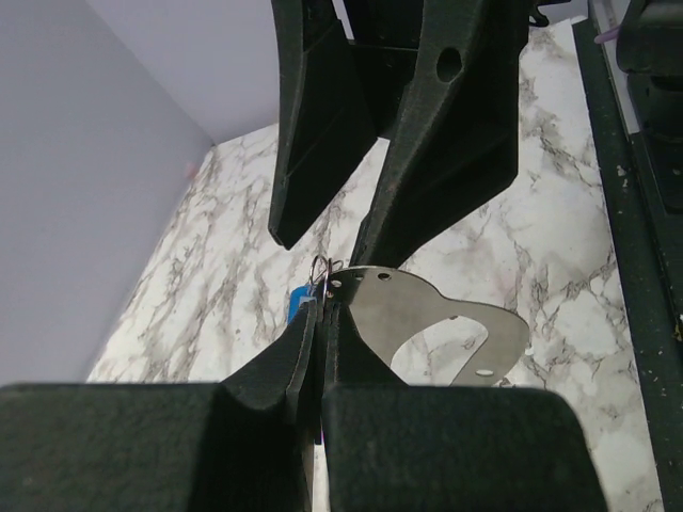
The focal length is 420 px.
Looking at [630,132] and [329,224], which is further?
[329,224]

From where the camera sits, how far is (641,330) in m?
0.318

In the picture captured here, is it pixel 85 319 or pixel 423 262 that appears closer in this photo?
pixel 423 262

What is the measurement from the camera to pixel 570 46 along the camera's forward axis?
1.765ft

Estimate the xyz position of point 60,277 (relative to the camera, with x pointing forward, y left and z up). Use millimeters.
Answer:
(634, 436, -26)

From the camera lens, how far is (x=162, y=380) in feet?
1.797

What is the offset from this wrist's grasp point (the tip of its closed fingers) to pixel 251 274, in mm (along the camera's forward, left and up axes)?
(437, 124, 0)

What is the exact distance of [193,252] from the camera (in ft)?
2.286

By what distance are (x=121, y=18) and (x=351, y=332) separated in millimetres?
862

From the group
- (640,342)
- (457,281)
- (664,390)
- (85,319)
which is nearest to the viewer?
(664,390)

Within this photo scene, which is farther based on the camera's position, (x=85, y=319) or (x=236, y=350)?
(x=85, y=319)

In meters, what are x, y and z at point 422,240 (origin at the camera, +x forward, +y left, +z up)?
(0.165, -0.030, 0.008)

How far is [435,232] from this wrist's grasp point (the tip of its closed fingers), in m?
0.055

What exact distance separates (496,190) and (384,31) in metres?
0.077

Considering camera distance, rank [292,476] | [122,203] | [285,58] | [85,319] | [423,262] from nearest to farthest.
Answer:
[292,476]
[285,58]
[423,262]
[85,319]
[122,203]

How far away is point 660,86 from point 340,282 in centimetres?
38.0

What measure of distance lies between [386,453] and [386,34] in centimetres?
16.7

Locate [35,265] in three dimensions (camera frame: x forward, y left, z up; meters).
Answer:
(0.606, 0.454, -0.006)

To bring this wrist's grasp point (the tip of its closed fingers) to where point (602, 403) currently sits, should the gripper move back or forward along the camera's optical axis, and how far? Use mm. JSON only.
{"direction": "forward", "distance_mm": 151}

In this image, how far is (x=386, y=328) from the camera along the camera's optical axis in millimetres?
161

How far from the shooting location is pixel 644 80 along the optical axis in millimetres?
422

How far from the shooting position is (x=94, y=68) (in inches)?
28.20

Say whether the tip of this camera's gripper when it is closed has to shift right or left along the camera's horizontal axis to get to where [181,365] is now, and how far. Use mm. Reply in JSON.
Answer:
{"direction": "left", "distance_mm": 207}

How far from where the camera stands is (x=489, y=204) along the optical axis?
0.453 metres

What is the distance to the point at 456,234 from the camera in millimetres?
452

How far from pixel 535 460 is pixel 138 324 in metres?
0.714

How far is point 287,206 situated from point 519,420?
15.4 centimetres
